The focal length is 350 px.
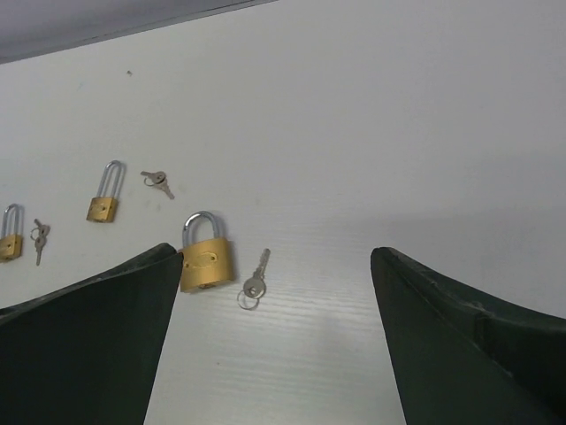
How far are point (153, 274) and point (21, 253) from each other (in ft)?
1.255

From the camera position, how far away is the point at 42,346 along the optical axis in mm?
64

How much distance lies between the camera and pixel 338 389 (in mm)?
251

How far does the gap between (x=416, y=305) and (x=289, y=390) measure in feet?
0.639

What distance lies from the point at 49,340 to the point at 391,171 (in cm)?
27.7

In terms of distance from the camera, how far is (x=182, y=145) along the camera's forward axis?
382mm

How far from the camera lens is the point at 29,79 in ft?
1.737

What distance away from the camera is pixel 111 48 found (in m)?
0.491

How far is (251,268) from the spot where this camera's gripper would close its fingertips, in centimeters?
16.1

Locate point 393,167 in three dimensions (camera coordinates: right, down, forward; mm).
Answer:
(98, -36, 298)

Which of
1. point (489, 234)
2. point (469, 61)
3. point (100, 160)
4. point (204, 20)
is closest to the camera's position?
point (489, 234)

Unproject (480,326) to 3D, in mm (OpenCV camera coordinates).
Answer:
(41, 24, 71)

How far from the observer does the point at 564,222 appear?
0.804 feet

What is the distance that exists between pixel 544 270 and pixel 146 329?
0.852ft

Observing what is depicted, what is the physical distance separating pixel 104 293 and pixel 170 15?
50.6cm

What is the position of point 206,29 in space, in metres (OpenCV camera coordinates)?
(-0.095, -0.230, 0.440)

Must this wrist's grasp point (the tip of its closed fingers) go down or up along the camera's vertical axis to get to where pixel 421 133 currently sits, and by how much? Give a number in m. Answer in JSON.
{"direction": "up", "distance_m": 0.085}

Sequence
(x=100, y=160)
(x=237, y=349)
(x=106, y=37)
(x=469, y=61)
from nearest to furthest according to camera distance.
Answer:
1. (x=237, y=349)
2. (x=469, y=61)
3. (x=100, y=160)
4. (x=106, y=37)

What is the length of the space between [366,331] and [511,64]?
0.260m

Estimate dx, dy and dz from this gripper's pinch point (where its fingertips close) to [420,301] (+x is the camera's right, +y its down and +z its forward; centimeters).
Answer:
(4.3, 0.8, -4.9)

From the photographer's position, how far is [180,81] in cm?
42.0

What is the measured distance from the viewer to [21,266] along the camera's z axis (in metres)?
0.392

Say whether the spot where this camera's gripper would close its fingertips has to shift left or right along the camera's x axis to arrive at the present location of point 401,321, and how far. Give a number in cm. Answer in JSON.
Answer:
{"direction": "right", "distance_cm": 4.3}

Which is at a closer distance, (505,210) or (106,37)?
(505,210)

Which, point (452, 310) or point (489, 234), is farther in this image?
point (489, 234)

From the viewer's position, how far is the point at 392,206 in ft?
0.942

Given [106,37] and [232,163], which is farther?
[106,37]
